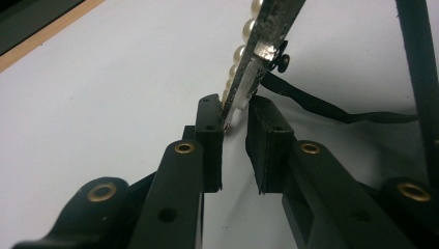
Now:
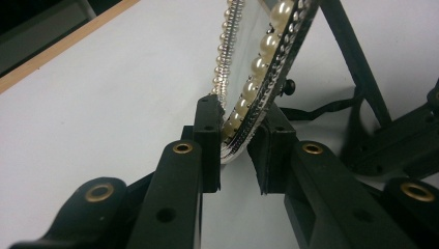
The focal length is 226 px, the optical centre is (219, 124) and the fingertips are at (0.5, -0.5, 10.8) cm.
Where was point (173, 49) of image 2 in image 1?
[184, 23]
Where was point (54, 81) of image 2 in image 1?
[58, 57]
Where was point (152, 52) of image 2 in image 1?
[162, 26]
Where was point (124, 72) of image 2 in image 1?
[133, 47]
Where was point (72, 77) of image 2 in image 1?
[78, 53]
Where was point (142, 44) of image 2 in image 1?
[150, 18]
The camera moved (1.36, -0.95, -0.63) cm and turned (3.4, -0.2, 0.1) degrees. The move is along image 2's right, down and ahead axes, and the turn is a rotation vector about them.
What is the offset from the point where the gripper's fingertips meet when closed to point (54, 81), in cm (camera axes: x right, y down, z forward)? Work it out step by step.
Same point in image 1: (58, 57)
Lens distortion: small
Corrected for the turn = (58, 57) rotated by (-3.4, 0.2, -0.1) degrees = (62, 72)
Shift in y = 72 - 81 = -9 px, too small to triangulate
Depth by eye: about 26.6 cm
Right of the camera: about -19.7 cm
Down from the camera: about -5.2 cm
From the fingertips = (right, down, depth) - fingertips = (-19.7, -5.2, 26.6) - (0.5, -0.5, 10.8) = (-20.2, -4.7, 15.8) cm
Between the fingers? no
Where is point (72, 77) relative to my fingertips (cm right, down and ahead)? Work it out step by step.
Same point in image 1: (78, 53)
Lens distortion: small
Corrected for the turn = (78, 53) rotated by (-3.4, 0.2, -0.1) degrees = (81, 68)
Shift in x = 81 - 72 = 9 px, too small to triangulate
Depth by eye: about 26.4 cm
Right of the camera: about -17.4 cm
Down from the camera: about -5.6 cm
From the fingertips = (right, down, depth) - fingertips = (-17.4, -5.6, 26.4) - (0.5, -0.5, 10.8) = (-17.9, -5.1, 15.6) cm
Between the fingers? no
